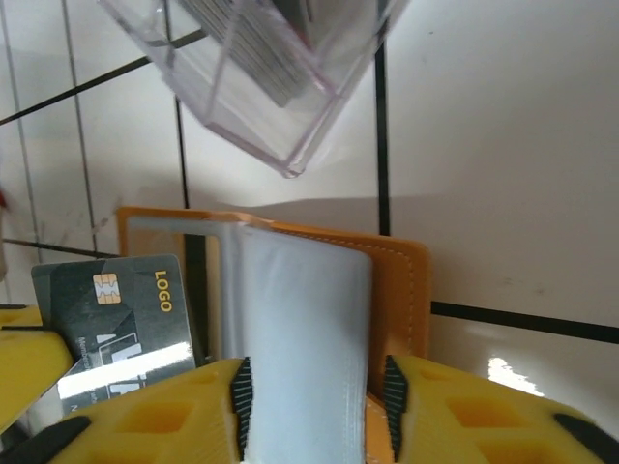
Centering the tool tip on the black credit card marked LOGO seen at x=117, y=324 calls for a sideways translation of 7.2 centimeters left.
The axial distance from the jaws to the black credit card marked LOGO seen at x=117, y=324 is 4.1 centimeters.
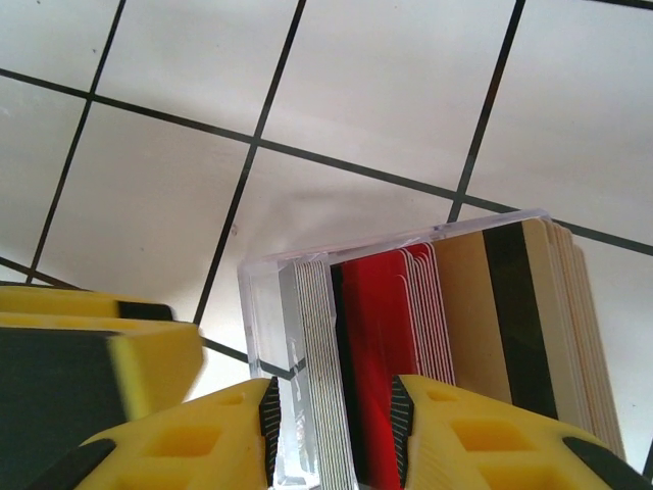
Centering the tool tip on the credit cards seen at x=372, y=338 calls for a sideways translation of 1.2 centimeters right.
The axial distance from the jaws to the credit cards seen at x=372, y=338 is 3.3 centimeters.
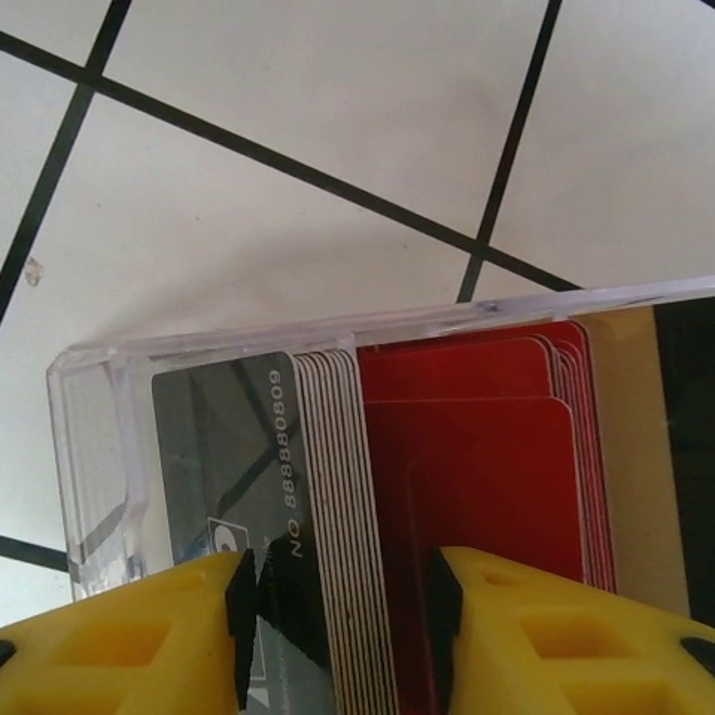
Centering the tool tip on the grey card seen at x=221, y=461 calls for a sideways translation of 2.1 centimeters left.
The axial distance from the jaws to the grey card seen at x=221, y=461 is 1.4 centimeters.
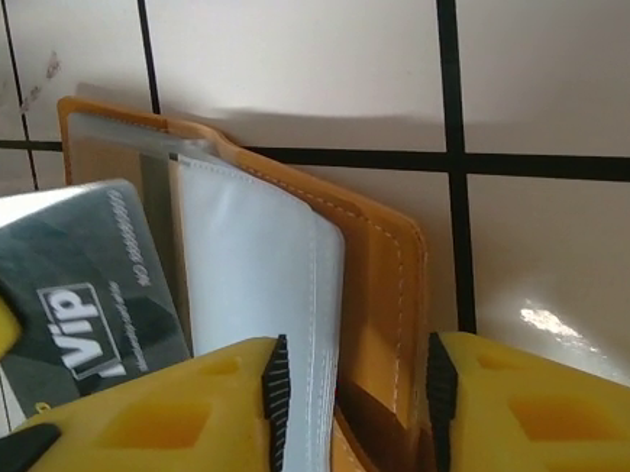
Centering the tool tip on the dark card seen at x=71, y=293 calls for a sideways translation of 7.2 centimeters left.
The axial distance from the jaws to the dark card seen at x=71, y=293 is 4.6 centimeters.
